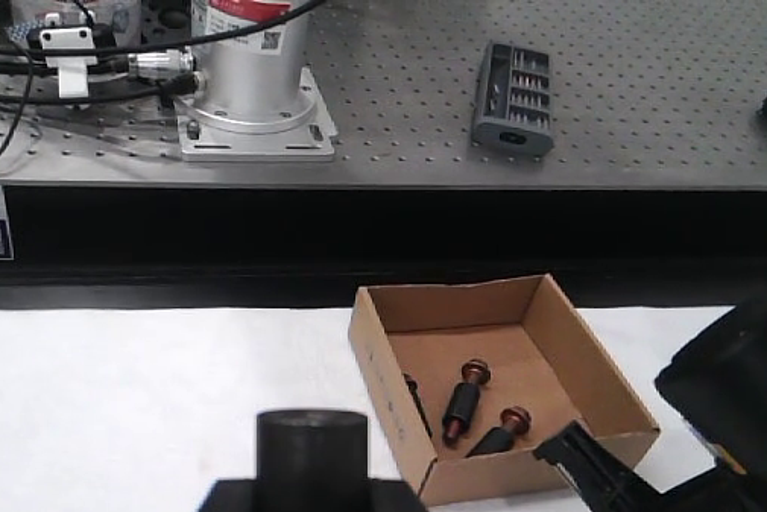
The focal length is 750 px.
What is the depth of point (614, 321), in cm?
59.3
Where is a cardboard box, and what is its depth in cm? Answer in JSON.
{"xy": [591, 357], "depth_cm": 50.1}
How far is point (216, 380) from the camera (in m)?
0.500
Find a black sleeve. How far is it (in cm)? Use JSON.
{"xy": [310, 456], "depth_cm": 10.6}
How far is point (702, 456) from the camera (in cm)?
50.3
